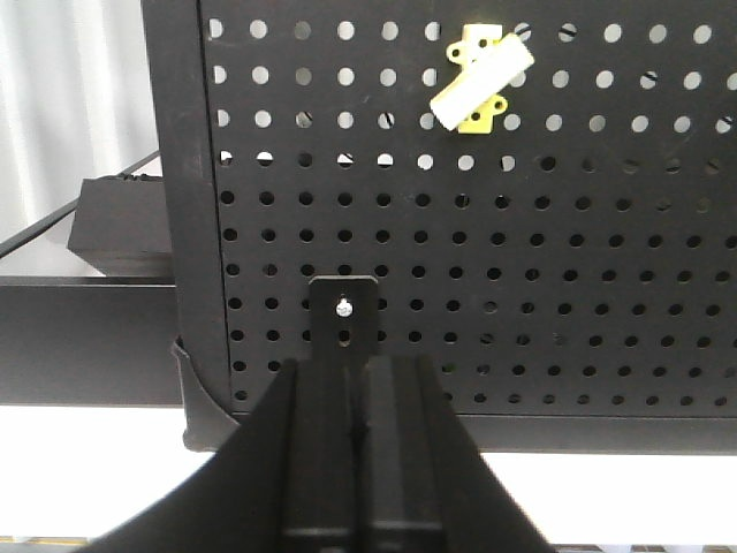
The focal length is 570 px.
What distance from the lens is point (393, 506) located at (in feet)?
0.231

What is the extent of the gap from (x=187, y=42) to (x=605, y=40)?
0.151 m

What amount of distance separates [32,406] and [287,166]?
20.3 centimetres

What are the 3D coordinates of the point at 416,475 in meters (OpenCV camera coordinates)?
(0.008, 0.030, 0.076)

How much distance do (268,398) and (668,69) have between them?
195 millimetres

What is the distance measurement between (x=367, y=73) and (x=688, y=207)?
138 millimetres

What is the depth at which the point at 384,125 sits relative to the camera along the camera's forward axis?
22.1 cm

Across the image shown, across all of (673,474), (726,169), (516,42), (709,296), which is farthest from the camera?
(673,474)

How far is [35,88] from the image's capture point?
36.01 inches

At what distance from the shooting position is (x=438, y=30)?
0.680 feet

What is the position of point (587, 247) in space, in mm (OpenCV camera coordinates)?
(96, -2, 235)

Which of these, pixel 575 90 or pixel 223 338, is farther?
pixel 223 338

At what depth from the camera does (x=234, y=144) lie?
0.729 feet

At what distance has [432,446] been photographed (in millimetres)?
81

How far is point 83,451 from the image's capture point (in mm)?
281

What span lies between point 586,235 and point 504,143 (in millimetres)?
53

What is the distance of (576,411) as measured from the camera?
0.872 ft

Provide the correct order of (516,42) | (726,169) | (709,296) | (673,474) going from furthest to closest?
1. (673,474)
2. (709,296)
3. (726,169)
4. (516,42)

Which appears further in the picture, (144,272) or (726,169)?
(144,272)

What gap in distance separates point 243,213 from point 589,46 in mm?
145

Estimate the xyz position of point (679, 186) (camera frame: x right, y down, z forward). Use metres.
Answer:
(0.128, -0.026, 0.225)

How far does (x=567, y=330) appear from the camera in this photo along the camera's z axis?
250mm

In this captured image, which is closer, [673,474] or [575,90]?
[575,90]
